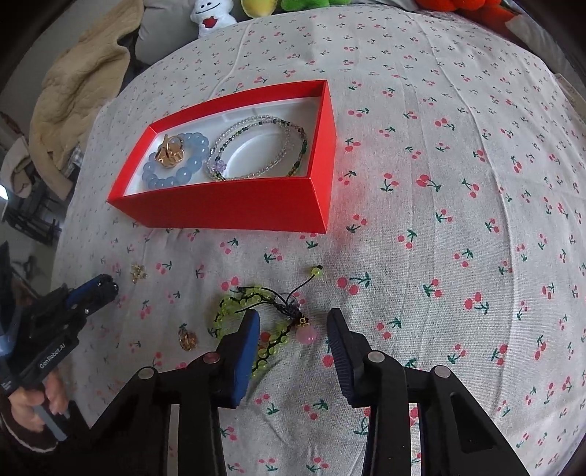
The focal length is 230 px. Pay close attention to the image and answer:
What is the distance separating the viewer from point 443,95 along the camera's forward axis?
0.480ft

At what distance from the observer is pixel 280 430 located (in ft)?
0.34

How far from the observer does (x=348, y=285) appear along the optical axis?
125 mm

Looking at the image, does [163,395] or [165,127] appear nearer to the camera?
[163,395]

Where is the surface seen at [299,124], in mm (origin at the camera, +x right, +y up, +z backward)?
(3, 86, -129)

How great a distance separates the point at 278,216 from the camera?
12.9 centimetres

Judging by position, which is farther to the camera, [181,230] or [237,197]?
[181,230]

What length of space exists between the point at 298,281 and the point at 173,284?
102 millimetres

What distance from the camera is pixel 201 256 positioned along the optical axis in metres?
0.16

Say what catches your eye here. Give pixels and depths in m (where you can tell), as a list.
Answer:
- green bead bracelet (281,339)
- small gold charm (139,273): 0.174 m
- white plush toy (212,16)

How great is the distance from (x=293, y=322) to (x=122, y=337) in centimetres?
16.4

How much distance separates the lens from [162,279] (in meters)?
0.17

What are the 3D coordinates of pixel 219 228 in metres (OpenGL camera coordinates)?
(-0.056, 0.022, -0.161)

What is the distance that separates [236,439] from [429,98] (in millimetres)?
316

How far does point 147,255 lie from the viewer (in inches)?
7.00

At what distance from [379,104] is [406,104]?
26 mm

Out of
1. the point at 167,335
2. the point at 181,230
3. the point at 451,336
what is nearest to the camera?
the point at 451,336

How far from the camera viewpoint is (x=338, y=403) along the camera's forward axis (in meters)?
0.10
